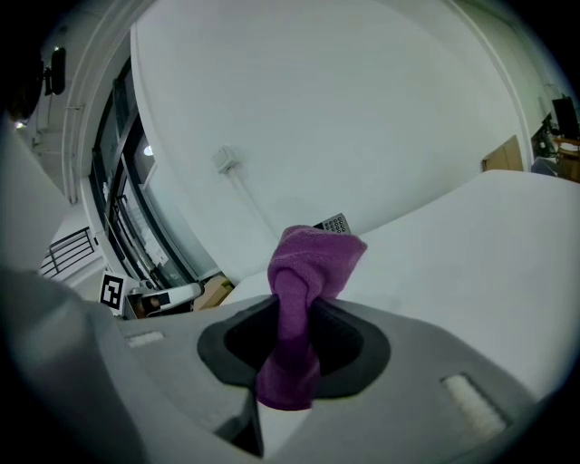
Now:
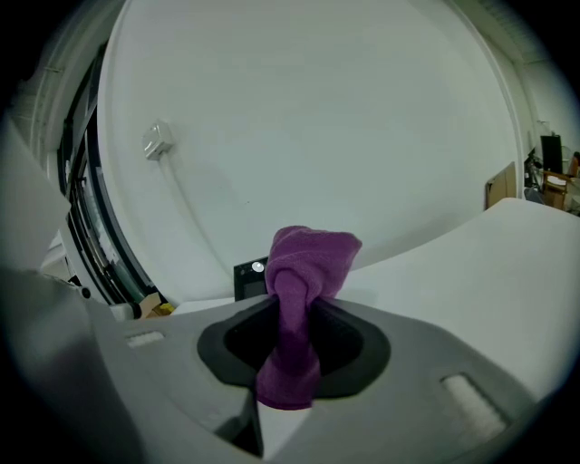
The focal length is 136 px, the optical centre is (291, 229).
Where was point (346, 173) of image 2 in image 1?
[359, 172]
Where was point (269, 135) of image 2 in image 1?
[308, 154]
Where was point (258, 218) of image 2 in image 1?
[305, 207]
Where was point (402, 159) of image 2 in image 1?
[397, 156]
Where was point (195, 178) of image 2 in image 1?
[259, 184]
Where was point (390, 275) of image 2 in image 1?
[390, 230]
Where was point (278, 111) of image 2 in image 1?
[311, 137]
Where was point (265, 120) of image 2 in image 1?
[304, 144]
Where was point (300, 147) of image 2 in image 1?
[328, 159]
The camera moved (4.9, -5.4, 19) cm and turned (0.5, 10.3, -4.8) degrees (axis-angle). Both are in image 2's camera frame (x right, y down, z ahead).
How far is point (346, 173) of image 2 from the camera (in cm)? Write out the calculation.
In image 1: (359, 172)
Lens distortion: too large to triangulate
Depth by eye ≈ 28.6 cm
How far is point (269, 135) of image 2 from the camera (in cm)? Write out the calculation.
In image 1: (308, 154)
Lens distortion: too large to triangulate
Depth by eye ≈ 26.4 cm
